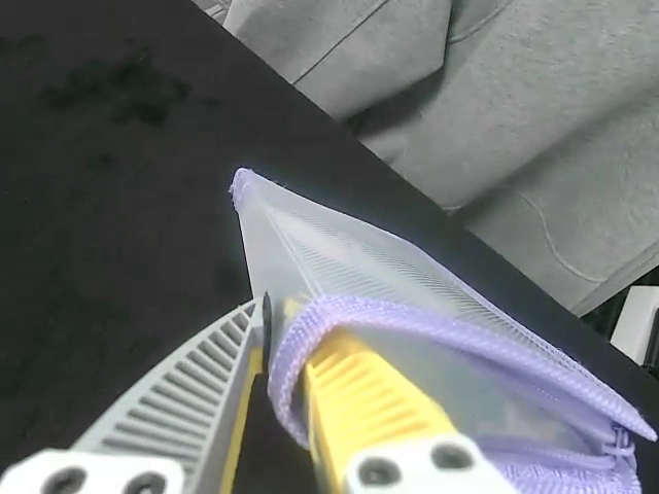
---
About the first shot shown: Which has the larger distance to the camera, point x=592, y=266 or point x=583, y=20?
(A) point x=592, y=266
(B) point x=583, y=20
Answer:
A
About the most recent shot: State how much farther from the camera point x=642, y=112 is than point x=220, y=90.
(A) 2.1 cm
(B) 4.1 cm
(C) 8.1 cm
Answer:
C
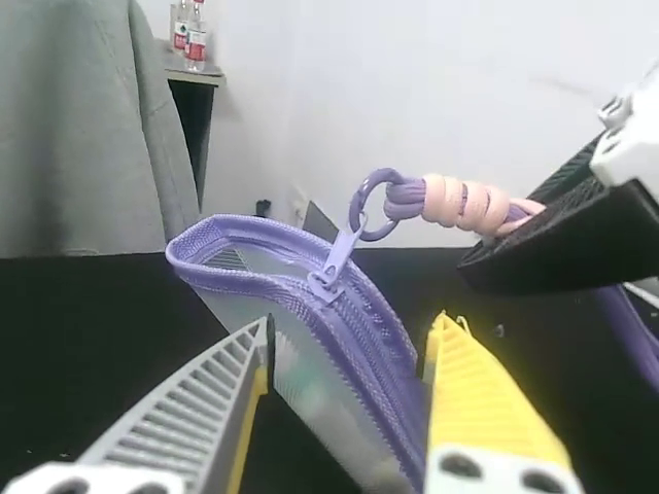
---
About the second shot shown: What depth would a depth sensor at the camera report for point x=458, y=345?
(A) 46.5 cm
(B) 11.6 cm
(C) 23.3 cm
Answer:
B
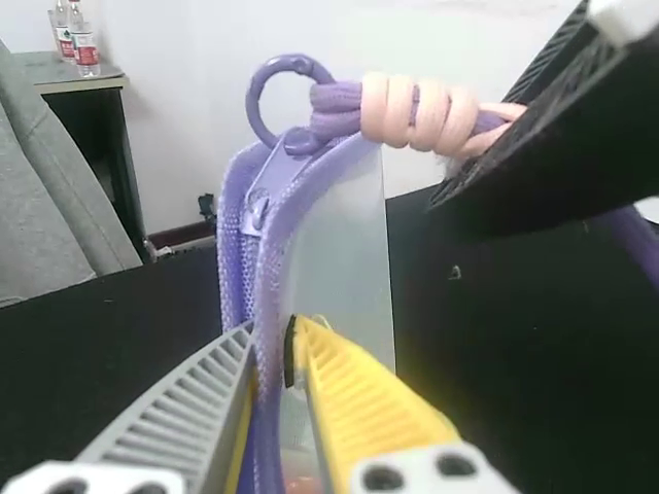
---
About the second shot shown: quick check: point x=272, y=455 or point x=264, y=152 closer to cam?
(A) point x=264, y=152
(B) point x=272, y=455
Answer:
B
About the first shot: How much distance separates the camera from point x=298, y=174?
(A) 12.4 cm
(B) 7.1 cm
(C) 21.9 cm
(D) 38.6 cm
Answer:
D
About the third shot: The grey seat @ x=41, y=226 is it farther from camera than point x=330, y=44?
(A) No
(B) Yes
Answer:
A
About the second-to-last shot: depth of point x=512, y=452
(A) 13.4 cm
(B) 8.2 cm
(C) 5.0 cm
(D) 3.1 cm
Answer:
B
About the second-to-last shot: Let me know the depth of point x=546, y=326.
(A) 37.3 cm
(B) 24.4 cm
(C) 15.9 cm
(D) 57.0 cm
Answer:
D
